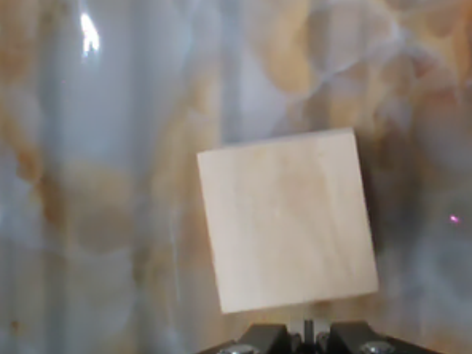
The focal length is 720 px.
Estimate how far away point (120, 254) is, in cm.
32.3
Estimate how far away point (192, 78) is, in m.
0.319
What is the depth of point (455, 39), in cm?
31.7
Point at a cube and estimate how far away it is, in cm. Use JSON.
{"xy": [287, 220], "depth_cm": 26.2}
